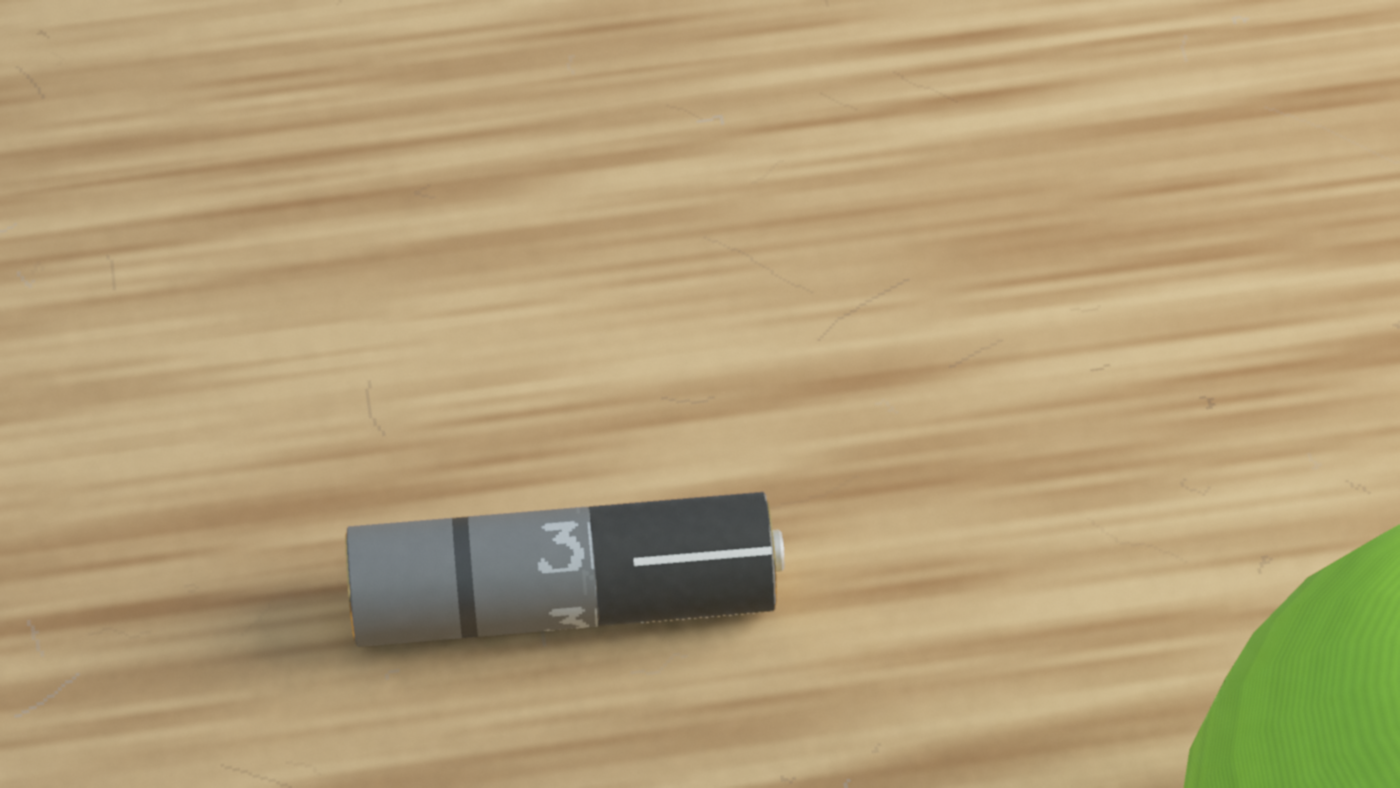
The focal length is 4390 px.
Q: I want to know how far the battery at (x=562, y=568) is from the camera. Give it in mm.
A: 512
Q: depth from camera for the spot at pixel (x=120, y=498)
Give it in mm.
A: 537
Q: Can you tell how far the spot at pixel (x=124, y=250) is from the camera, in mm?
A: 563
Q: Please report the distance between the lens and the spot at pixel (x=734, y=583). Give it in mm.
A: 514
